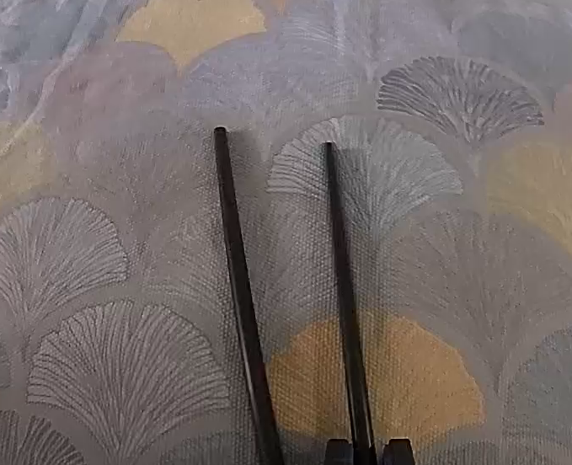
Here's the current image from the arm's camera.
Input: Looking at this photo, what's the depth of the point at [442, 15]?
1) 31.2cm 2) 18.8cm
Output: 2
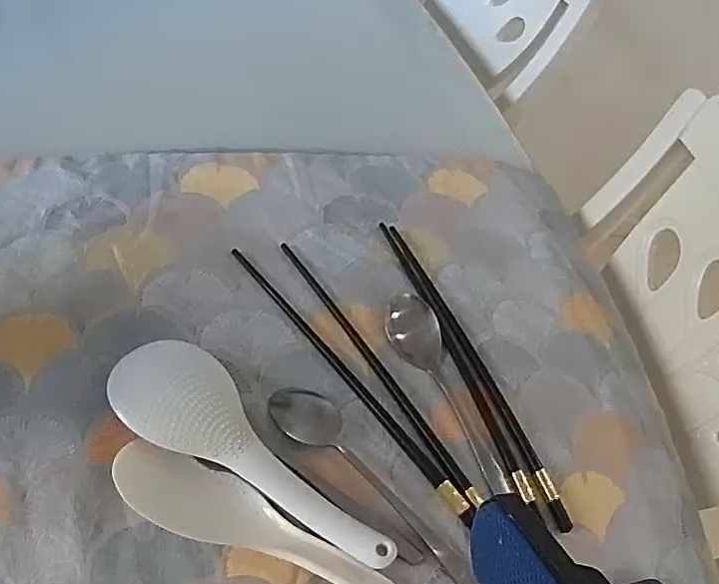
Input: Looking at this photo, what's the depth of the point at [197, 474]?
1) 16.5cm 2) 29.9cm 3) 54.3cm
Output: 2
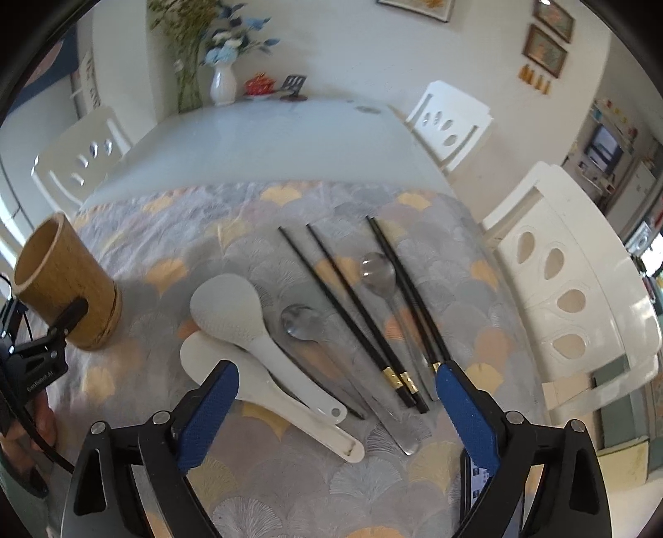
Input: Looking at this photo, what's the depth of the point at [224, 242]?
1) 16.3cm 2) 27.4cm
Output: 2
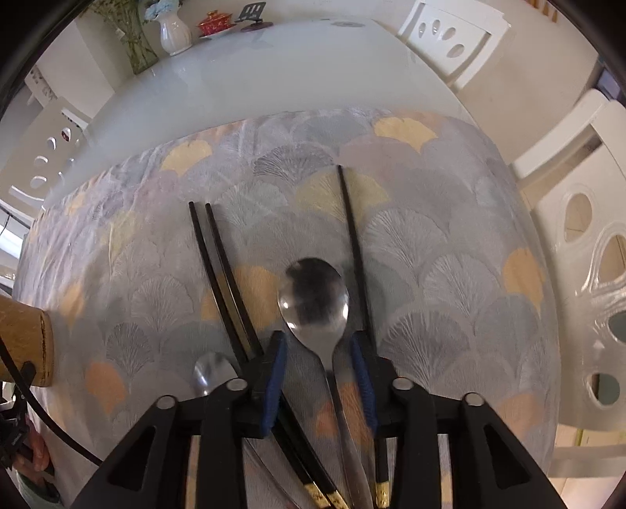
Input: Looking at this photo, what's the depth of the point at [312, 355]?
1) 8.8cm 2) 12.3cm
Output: 2
